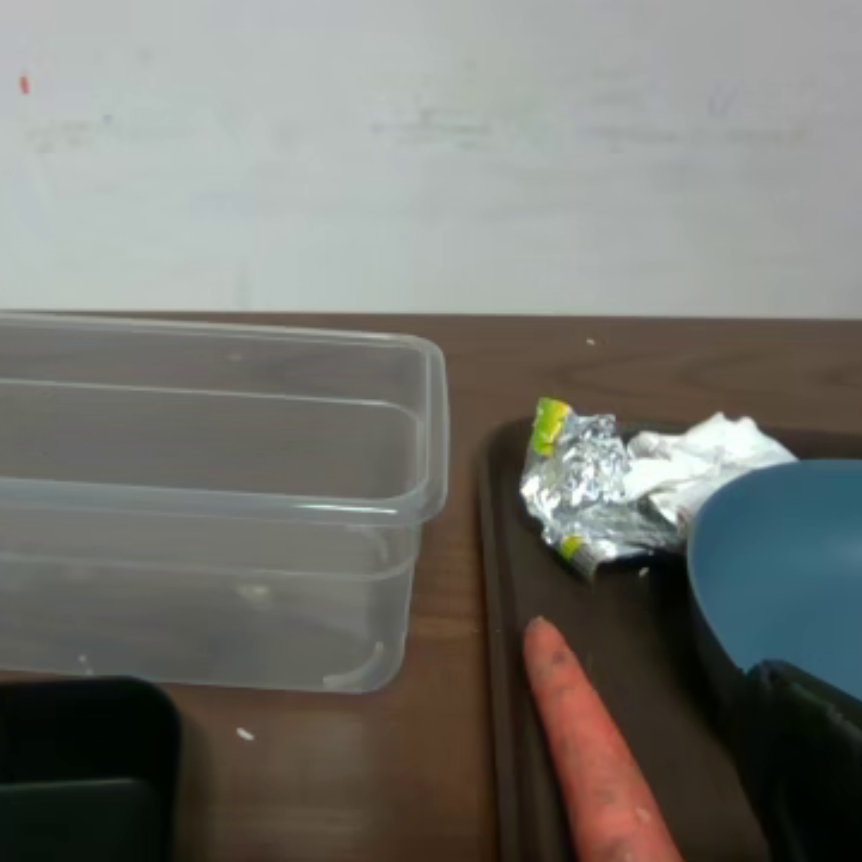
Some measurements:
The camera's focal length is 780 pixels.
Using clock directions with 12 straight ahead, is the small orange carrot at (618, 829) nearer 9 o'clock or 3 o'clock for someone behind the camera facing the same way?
3 o'clock
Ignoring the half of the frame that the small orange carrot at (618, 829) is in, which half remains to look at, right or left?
left
